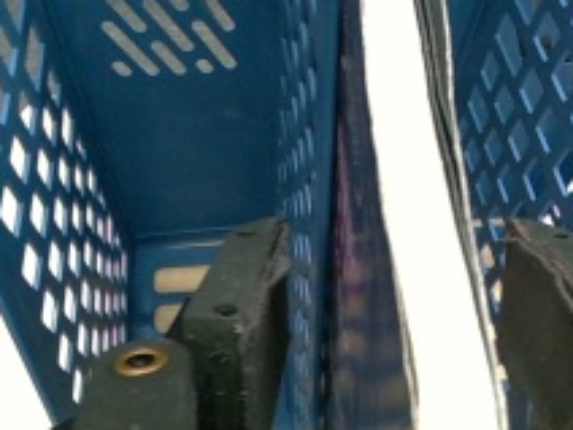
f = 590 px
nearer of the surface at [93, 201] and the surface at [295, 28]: The surface at [295, 28]
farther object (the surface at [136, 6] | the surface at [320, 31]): The surface at [136, 6]
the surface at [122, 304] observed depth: 12.1 in
